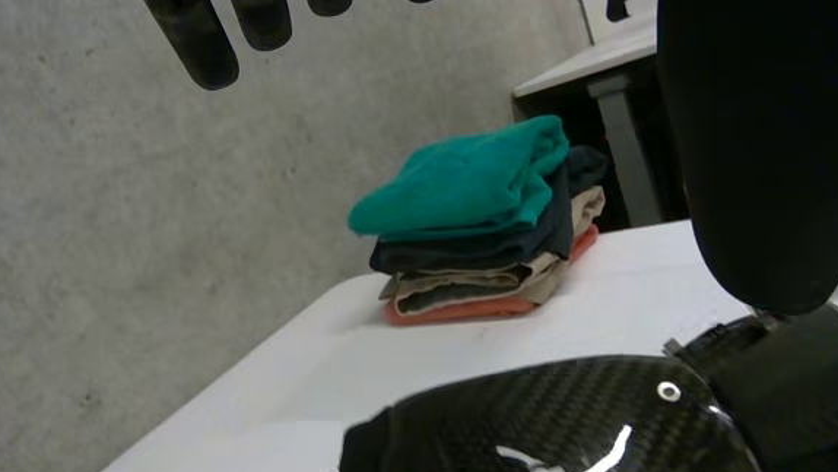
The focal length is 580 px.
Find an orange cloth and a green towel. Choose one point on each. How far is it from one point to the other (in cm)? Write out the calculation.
Orange cloth: pixel (505, 306), depth ≈ 61.0 cm
Green towel: pixel (476, 184), depth ≈ 57.0 cm
Difference across the image ≈ 13.1 cm
Depth difference = 61.0 - 57.0 = 4.0 cm
Straight-line distance = sqrt(difference across the image^2 + depth difference^2) = sqrt(13.1^2 + 4.0^2) = 13.7 cm
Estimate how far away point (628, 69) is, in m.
1.620
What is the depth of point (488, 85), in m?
1.635
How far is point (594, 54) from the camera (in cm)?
194.6
